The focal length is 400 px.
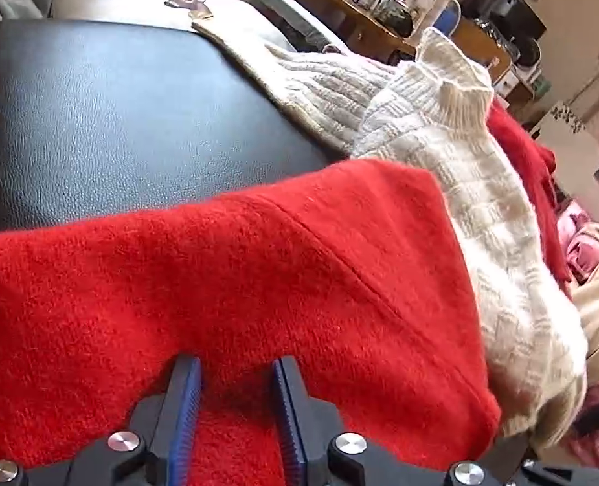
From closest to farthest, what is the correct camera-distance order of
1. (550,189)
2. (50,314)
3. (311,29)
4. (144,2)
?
(50,314) < (550,189) < (144,2) < (311,29)

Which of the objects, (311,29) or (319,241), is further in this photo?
(311,29)

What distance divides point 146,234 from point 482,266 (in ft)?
0.736

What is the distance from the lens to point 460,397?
149 mm

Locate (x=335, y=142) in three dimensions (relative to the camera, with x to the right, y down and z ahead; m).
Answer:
(0.036, -0.097, 0.379)

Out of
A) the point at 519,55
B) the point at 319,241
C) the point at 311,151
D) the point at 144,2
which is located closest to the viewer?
the point at 319,241

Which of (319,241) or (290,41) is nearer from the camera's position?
(319,241)

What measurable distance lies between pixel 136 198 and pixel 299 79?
0.256 metres

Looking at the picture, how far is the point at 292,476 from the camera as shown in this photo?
7.6 centimetres

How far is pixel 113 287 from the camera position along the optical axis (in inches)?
4.08

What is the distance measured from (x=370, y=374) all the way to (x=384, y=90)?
11.94 inches

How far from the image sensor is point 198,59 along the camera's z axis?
1.212 feet

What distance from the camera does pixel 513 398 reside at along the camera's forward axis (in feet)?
0.742

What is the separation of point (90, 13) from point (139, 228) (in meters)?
0.633

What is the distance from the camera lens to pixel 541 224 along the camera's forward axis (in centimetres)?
42.5

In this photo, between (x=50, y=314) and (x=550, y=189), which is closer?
(x=50, y=314)

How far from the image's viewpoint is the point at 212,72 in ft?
1.209

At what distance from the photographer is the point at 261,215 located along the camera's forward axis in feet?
0.411

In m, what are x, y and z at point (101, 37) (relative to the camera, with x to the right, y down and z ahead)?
(-0.183, -0.204, 0.313)

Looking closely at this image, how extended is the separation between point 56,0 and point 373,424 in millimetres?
800

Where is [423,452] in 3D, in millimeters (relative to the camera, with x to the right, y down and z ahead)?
(52, 81, 137)

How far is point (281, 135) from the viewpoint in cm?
35.4

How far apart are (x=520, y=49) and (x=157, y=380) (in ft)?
9.061
